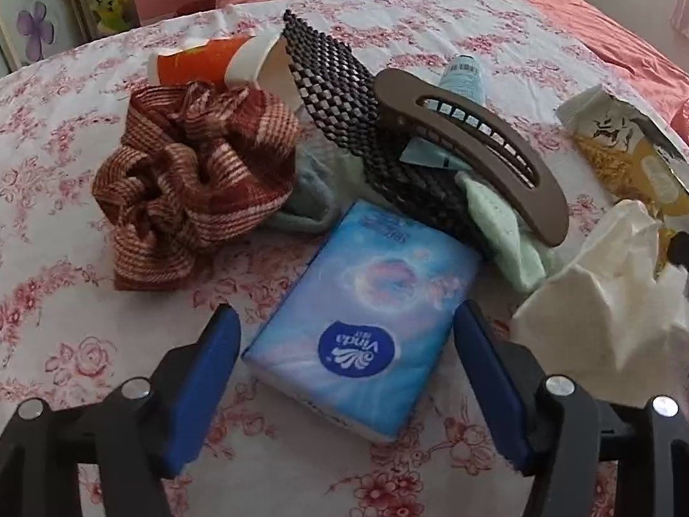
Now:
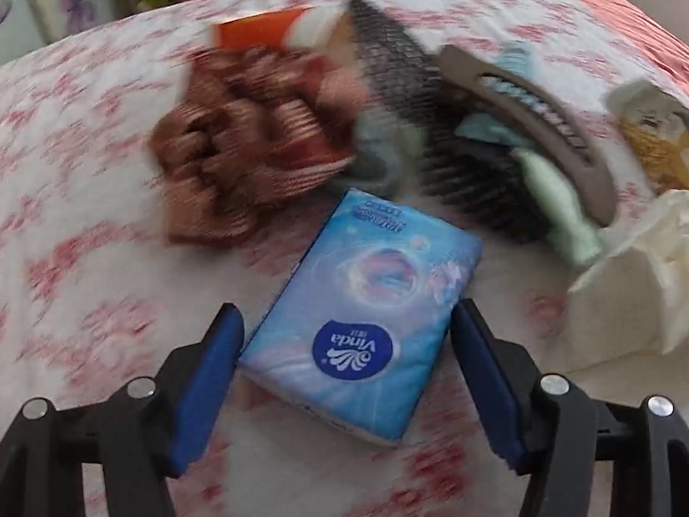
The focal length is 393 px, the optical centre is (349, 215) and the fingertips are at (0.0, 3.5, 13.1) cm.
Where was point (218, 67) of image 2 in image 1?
[161, 104]
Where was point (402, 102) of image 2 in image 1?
[345, 129]
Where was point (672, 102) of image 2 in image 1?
[628, 109]
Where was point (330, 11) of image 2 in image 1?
[271, 39]
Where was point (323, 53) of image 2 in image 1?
[261, 86]
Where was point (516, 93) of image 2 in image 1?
[457, 114]
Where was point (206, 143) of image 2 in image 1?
[149, 185]
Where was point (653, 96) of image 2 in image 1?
[607, 105]
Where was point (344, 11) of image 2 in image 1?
[285, 38]
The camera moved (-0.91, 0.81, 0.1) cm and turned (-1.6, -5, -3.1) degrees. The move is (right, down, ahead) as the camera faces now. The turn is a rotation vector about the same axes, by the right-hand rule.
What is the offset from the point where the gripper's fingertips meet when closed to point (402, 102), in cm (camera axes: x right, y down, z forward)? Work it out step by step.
In image 1: (345, 129)
Lens distortion: too large to triangulate
Depth: about 16.7 cm
Right of the camera: about 2.3 cm
Down from the camera: about -5.0 cm
Offset = (right, down, depth) - fingertips = (2.3, -5.0, 16.7) - (0.0, 3.5, 13.1) = (2.3, -8.5, 3.6) cm
Is that point where the fingertips would close? no
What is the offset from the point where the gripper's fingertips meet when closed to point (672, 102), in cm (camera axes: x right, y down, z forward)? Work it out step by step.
In image 1: (628, 109)
Lens distortion: too large to triangulate
Depth: about 15.3 cm
Right of the camera: about 17.7 cm
Down from the camera: about -6.2 cm
Offset = (right, down, depth) - fingertips = (17.7, -6.2, 15.3) - (0.0, 3.5, 13.1) = (17.7, -9.7, 2.2) cm
Is that point where the fingertips would close? no
